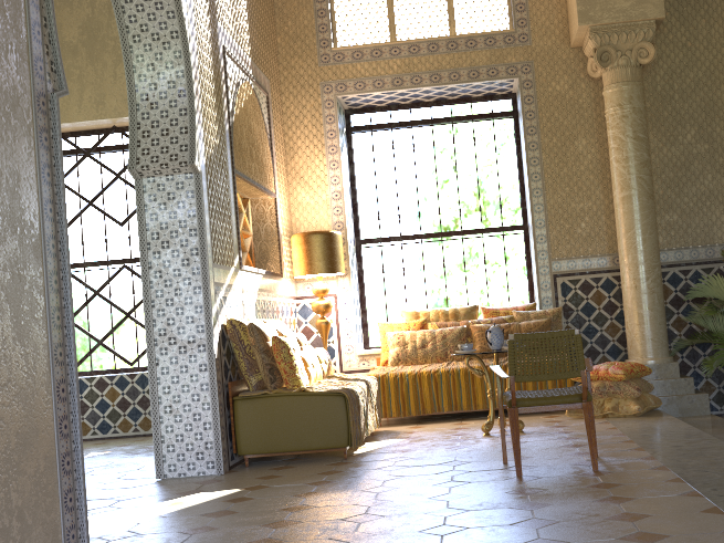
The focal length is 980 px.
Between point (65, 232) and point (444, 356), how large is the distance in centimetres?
809

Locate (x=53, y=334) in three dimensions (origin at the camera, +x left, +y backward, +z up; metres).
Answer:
(1.98, -6.42, -0.41)

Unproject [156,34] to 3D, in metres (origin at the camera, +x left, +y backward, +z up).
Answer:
(2.10, -10.17, 2.42)

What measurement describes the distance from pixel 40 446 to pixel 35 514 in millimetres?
413

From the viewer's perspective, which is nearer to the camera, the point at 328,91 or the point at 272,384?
the point at 272,384

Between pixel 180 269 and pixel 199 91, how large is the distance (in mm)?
1929

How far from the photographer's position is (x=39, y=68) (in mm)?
6590

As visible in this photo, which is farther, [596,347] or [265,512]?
[596,347]

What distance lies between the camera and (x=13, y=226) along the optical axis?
603 cm

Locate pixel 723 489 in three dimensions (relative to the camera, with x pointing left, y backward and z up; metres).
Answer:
(-2.58, -6.84, -1.55)

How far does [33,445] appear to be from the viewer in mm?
6018

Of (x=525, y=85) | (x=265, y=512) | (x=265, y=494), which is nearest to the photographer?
(x=265, y=512)

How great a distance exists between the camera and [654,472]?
778cm

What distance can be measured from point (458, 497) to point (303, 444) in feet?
10.1

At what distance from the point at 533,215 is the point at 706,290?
2812mm

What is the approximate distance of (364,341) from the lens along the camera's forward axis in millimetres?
15874

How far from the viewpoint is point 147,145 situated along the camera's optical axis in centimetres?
1016

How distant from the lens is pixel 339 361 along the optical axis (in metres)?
14.9

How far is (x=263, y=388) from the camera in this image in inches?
428

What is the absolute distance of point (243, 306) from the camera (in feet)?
38.2

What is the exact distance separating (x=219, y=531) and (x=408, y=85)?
9445 mm

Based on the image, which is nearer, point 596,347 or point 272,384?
point 272,384

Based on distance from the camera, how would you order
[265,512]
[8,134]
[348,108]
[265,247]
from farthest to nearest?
1. [348,108]
2. [265,247]
3. [265,512]
4. [8,134]
